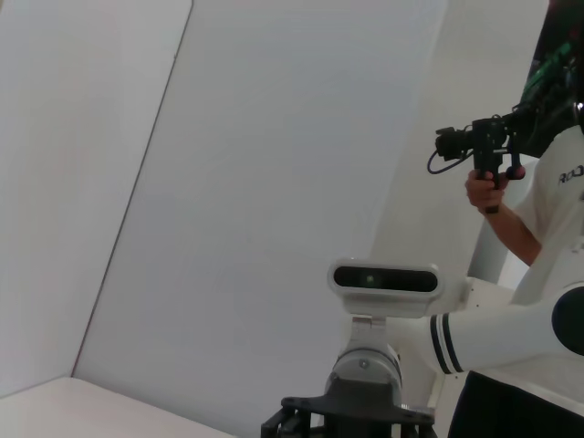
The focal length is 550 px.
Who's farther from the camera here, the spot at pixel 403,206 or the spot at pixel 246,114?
The spot at pixel 403,206, it's more distant.
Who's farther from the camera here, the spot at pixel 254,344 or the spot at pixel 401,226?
The spot at pixel 401,226, it's more distant.
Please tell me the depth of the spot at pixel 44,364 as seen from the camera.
Roughly 78.6 cm.
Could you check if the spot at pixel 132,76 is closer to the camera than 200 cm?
yes
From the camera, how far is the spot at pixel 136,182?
89.5 cm.
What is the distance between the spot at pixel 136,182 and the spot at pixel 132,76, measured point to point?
Approximately 18.0 cm.
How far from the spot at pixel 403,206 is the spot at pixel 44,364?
Estimated: 137.8 cm.
